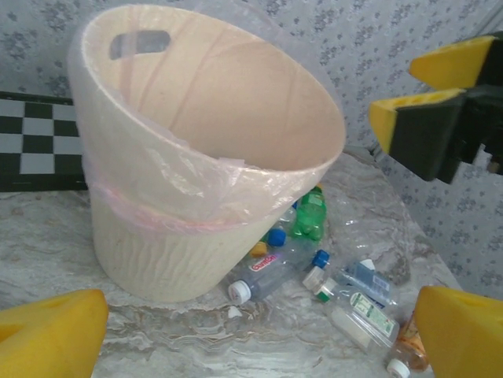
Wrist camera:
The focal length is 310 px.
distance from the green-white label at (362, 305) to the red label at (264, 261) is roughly 7 inches
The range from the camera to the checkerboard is 18 inches.
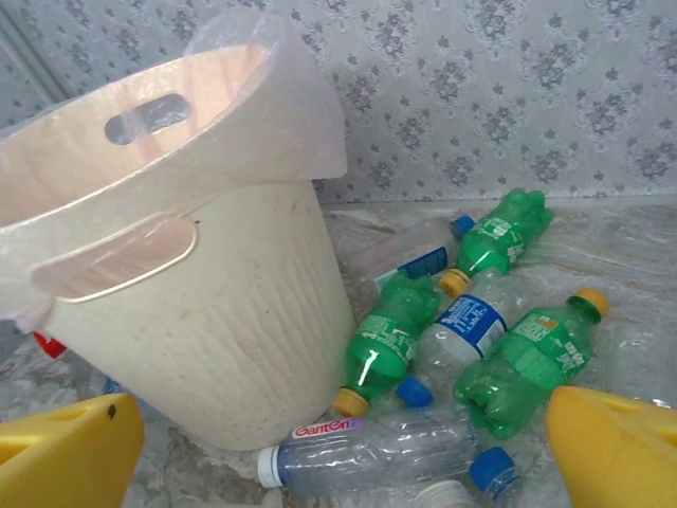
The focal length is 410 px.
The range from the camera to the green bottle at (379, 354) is 15 inches.
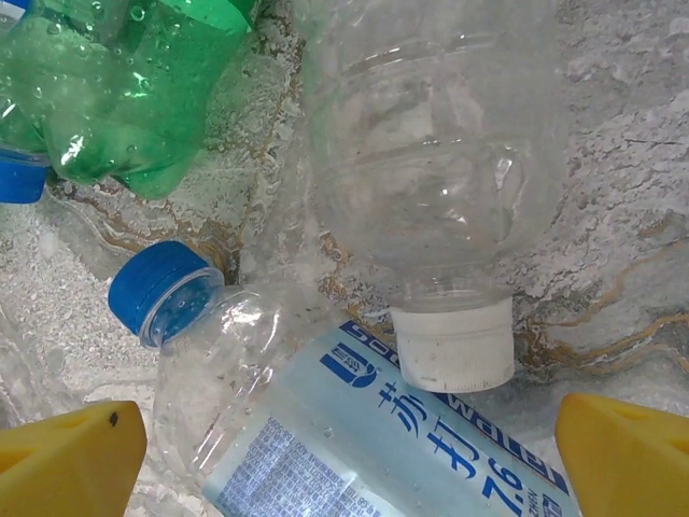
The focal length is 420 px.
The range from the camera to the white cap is 4 inches.
